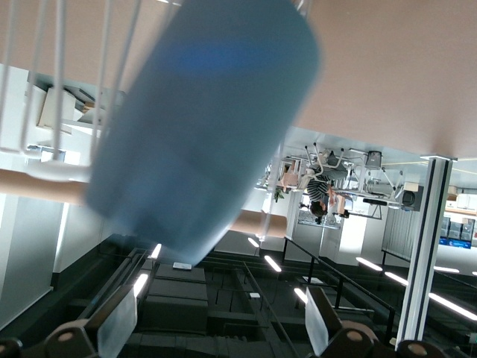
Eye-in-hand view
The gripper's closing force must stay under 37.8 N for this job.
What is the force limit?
37.8 N

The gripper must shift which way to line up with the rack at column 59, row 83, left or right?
left

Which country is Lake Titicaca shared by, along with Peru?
Bolivia

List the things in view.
blue cup-like object, white wires, wooden rod, gripper fingers, ceiling lights, person

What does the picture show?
An upside-down view of an office-like room with a blurry blue object close to the camera, white wires and a wooden rod behind it, and gripper fingers at the bottom edge.

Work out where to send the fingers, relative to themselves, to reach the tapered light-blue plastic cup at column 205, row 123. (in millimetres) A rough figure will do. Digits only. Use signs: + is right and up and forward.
(-2, +88, -57)

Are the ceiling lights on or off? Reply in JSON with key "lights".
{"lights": "on"}

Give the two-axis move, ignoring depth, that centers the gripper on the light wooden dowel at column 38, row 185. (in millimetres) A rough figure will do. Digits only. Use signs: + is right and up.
(-103, +61)

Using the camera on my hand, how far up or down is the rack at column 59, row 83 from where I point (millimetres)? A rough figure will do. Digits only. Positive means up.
+168

